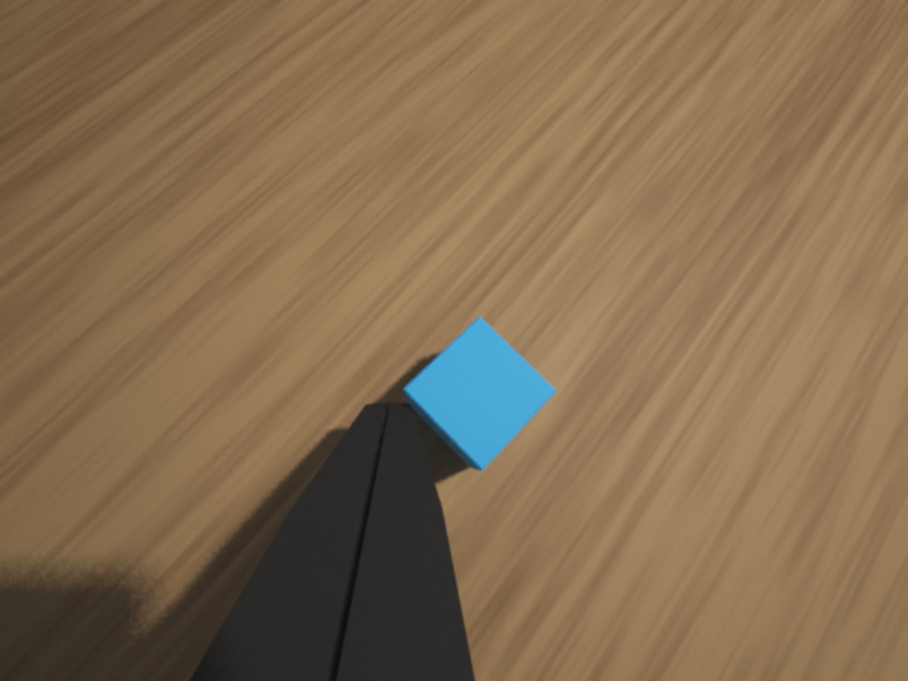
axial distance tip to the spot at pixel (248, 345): 1.6 inches
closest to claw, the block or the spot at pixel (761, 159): The block
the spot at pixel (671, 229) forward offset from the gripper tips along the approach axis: 3.8 inches
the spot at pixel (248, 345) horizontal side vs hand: Left
